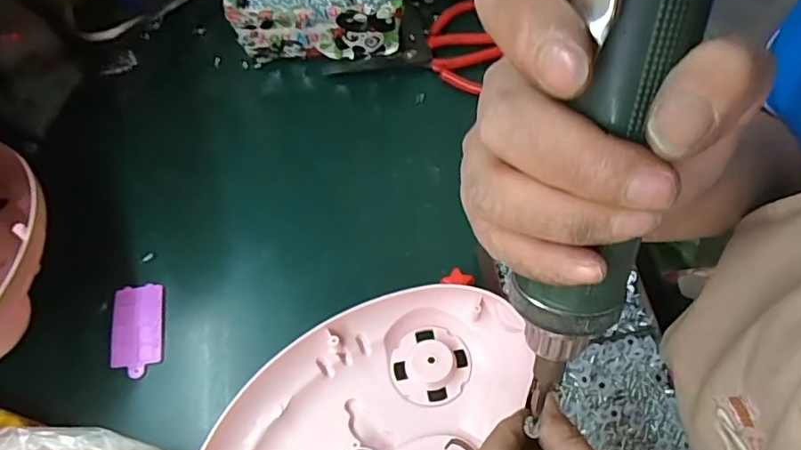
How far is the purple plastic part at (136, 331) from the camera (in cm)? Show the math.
Edges: (138, 286), (136, 379)
Real span ≈ 6.9 cm
Apparent span = sqrt((138 - 136)^2 + (379 - 286)^2) = 93 px
Focal length ≈ 540 px
Distance = focal length * real span / apparent span = 540 * 6.9 / 93 = 40.1 cm
